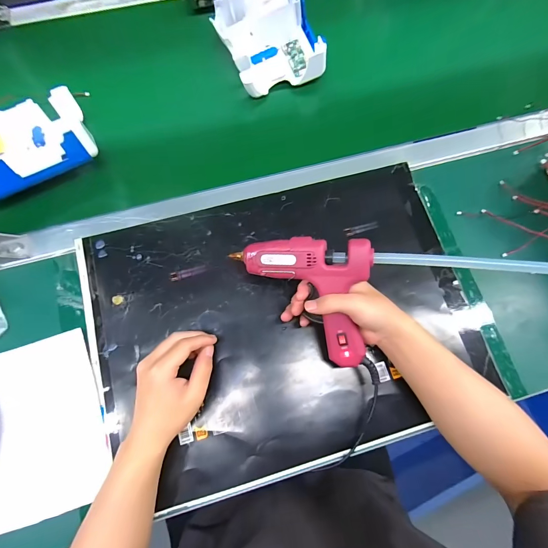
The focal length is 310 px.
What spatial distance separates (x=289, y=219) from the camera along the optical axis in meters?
0.45

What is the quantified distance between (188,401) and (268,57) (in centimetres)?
53.8

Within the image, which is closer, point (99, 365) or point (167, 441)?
point (167, 441)

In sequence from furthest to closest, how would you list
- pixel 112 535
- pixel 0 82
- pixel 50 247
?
pixel 0 82 → pixel 50 247 → pixel 112 535

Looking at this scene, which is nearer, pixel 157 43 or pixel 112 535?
pixel 112 535

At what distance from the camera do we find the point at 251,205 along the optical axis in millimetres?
454

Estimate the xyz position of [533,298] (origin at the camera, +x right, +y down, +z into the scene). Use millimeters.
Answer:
(358, 35, 429)

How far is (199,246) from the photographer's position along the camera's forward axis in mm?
434

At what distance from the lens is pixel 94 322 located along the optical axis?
0.40 m

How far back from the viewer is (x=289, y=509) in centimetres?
33.9

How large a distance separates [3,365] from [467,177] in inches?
28.43

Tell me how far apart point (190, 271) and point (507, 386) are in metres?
0.44

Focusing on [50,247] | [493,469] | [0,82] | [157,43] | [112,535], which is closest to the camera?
[112,535]

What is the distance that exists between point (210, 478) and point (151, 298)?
233mm

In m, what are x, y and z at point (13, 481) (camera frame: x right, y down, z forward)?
(-0.346, 0.276, 0.400)

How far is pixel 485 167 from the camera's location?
0.48 m

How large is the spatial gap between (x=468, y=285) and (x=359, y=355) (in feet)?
0.66

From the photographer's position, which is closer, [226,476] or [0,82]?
[226,476]

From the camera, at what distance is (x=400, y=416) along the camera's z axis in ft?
1.23

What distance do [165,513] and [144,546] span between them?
0.110 feet

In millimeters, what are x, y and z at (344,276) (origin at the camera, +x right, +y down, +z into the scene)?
(77, 3, 342)

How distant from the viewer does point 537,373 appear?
404 millimetres

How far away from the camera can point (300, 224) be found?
451mm
